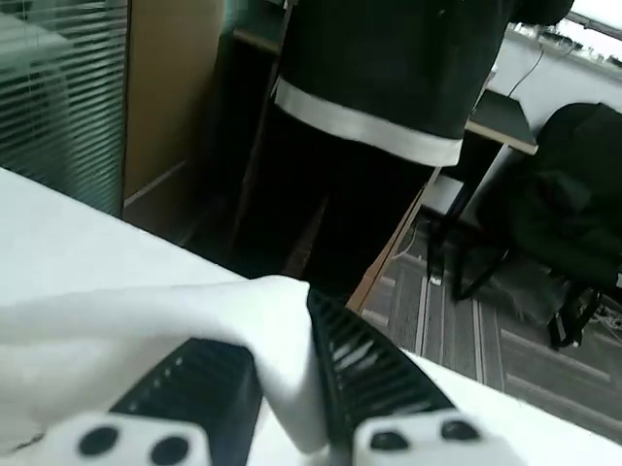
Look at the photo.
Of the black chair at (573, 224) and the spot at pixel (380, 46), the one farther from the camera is the black chair at (573, 224).
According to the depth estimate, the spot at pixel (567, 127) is 209 cm from the camera.
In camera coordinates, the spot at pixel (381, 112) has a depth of 82 cm.
